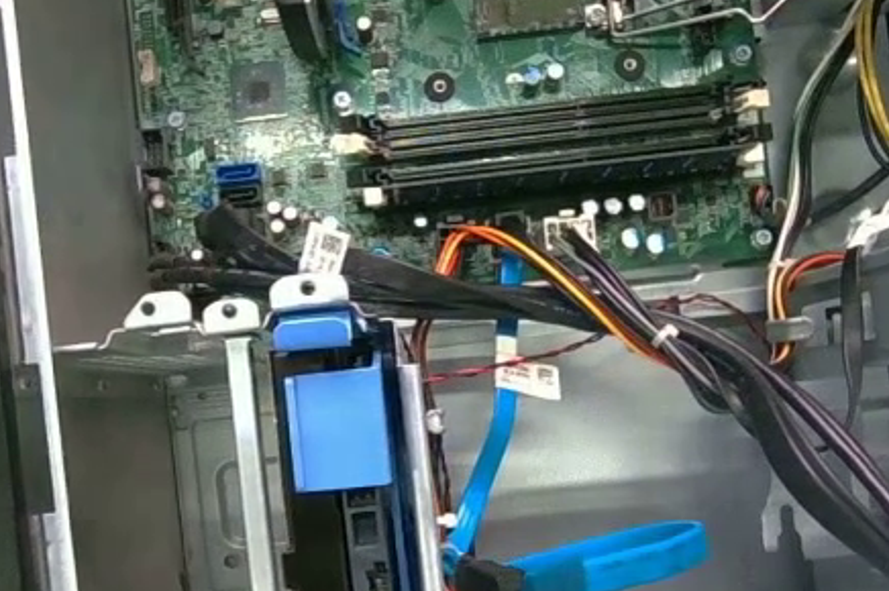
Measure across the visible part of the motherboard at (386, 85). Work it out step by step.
Real size: about 24.1 cm
Opposite edges: (137, 85), (759, 85)
Size in pixels = 759 - 137 = 622 px
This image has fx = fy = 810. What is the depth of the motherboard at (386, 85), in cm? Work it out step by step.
Depth = focal length * real size / size in pixels = 810 * 24.1 / 622 = 31.4 cm
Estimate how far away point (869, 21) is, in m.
0.295
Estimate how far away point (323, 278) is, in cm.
17.9
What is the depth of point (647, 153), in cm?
30.3
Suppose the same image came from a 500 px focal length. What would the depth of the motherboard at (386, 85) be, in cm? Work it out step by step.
Depth = focal length * real size / size in pixels = 500 * 24.1 / 622 = 19.4 cm
